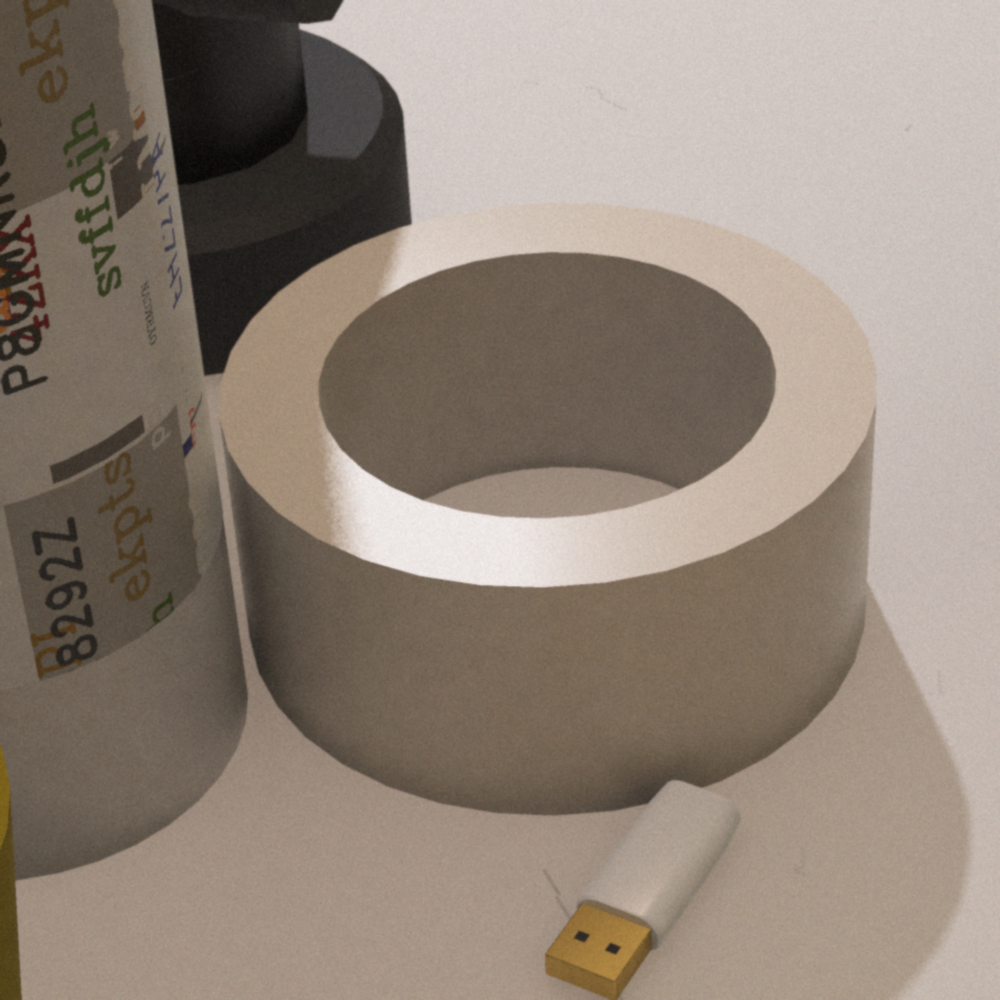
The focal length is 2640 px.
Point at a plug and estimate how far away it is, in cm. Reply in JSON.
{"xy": [643, 888], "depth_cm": 40.1}
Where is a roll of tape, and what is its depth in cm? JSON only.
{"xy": [561, 607], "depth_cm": 39.8}
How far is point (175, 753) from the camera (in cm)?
42.2
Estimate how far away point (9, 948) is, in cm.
30.5
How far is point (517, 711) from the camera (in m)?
0.412
